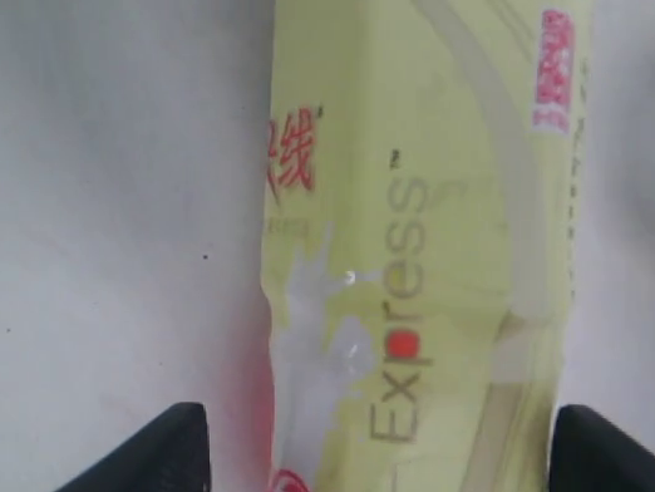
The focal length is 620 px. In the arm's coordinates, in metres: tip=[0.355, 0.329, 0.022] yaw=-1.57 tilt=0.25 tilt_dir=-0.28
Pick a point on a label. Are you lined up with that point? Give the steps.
Label: at (412, 315)
Where the gripper would land: (375, 441)
Error right in the picture ≈ 0.003 m
Error up in the picture ≈ 0.027 m
Picture right, in the arm's axes = (cos(yaw), sin(yaw)) = (cos(-1.57), sin(-1.57)) = (0.001, -1.000)
Picture up, in the arm's axes = (-sin(yaw), cos(yaw)) = (1.000, 0.001)
Move = error right × picture right + error up × picture up = 0.003 × (0.001, -1.000) + 0.027 × (1.000, 0.001) = (0.027, -0.003) m
Target = tip + move = (0.355, 0.329) + (0.027, -0.003) = (0.382, 0.326) m
Length of the move = √(0.027² + (-0.003)²) = 0.027 m
Lined up (within 0.02 m)? 0.027 ≥ 0.02, so no
